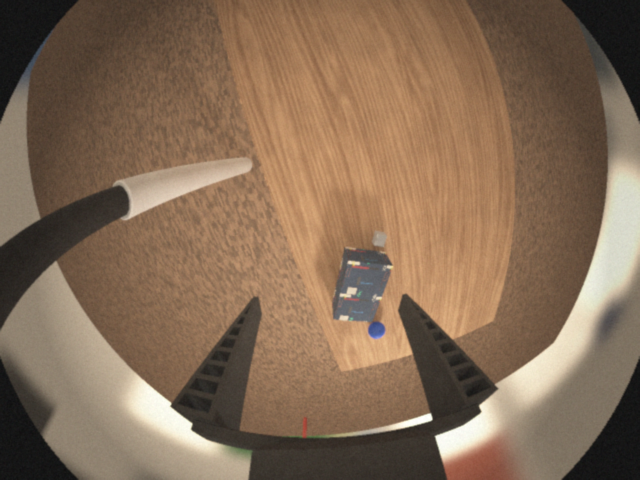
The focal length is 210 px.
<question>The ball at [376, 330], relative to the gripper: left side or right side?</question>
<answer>Confirmed: right.</answer>
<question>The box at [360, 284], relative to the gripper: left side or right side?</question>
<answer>Confirmed: right.</answer>
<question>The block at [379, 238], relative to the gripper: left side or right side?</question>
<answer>Confirmed: right.</answer>
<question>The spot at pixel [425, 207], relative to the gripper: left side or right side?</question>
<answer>Confirmed: right.</answer>
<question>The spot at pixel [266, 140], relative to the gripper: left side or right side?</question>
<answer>Confirmed: left.</answer>
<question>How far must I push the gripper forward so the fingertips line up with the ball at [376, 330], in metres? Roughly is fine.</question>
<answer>About 0.19 metres along the axis.</answer>
